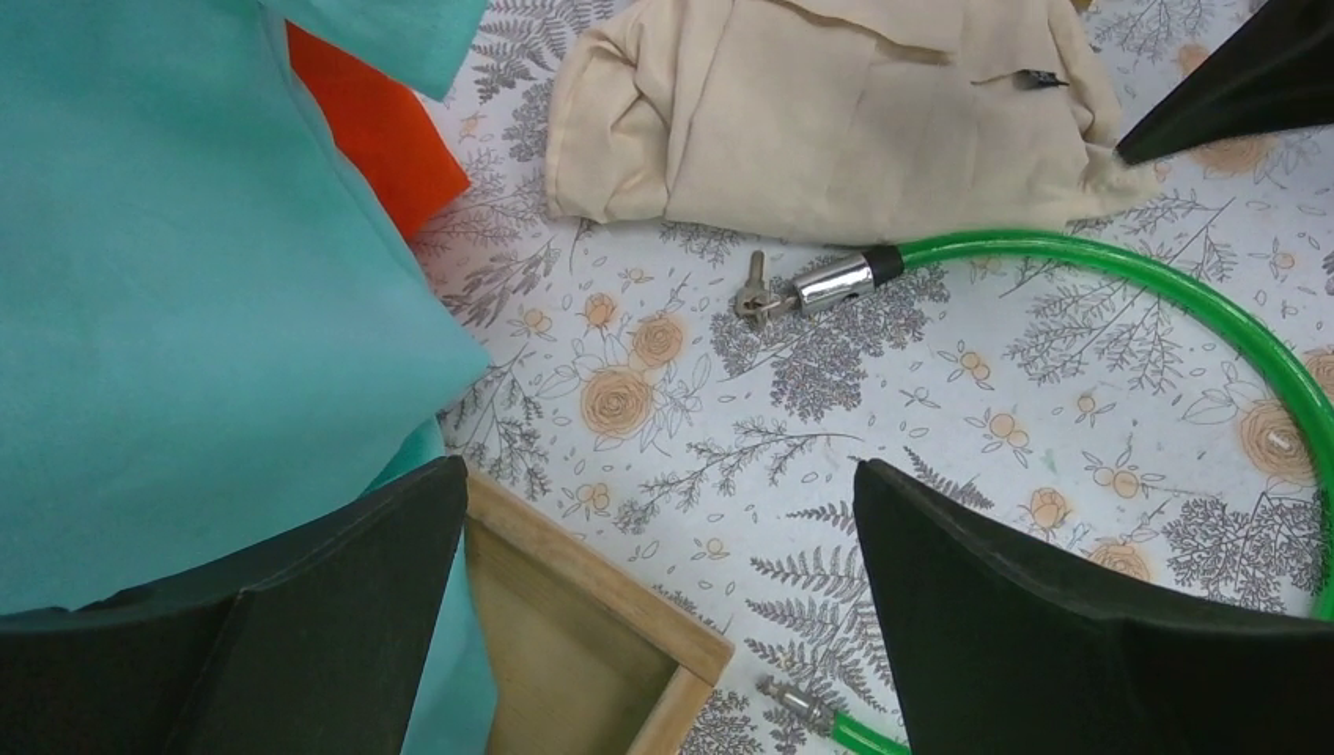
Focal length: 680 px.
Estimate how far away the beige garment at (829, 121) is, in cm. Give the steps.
Real span ≈ 30.4 cm
Opposite edges: (551, 121), (1117, 121)
Span in pixels = 1117 - 551 = 566 px
Distance = focal length * real span / span in pixels = 680 * 30.4 / 566 = 36.5 cm
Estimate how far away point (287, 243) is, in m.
0.239
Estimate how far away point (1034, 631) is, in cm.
7.8
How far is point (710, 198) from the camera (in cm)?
35.8
